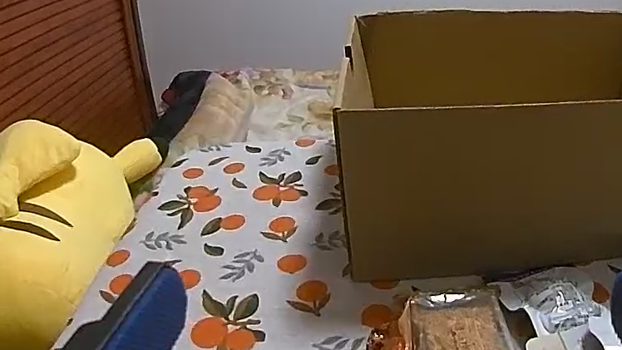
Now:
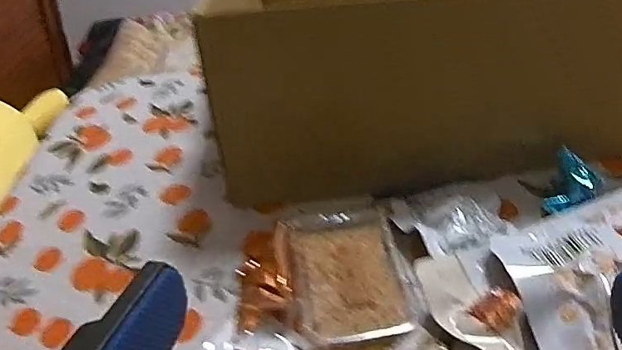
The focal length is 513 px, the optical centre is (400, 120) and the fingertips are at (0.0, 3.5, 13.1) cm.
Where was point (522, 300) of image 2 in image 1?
out of view
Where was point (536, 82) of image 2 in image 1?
out of view
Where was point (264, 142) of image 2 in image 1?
[386, 225]
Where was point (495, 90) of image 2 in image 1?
[598, 186]
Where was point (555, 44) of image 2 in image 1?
out of view
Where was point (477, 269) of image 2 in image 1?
[576, 347]
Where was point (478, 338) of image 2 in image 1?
out of view
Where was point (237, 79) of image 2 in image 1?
[368, 168]
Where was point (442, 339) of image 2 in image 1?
out of view
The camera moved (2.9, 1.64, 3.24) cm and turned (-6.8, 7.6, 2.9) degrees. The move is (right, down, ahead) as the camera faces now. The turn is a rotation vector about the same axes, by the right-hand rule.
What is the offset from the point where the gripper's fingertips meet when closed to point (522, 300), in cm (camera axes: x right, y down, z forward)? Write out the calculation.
Match in image 1: out of view, so can't triangulate
Depth ≈ 20.8 cm
Right of the camera ≈ 5.3 cm
Down from the camera ≈ 7.8 cm
From the fingertips = (right, down, depth) - fingertips = (5.3, 7.8, 20.8) - (0.0, 3.5, 13.1) = (5.3, 4.3, 7.7) cm
Is that point where the fingertips would close? no
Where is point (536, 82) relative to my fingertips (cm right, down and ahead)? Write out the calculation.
Match in image 1: out of view, so can't triangulate
Depth ≈ 28.5 cm
Right of the camera ≈ 7.8 cm
Down from the camera ≈ -2.2 cm
From the fingertips = (right, down, depth) - fingertips = (7.8, -2.2, 28.5) - (0.0, 3.5, 13.1) = (7.8, -5.7, 15.4) cm
Is that point where the fingertips would close? no
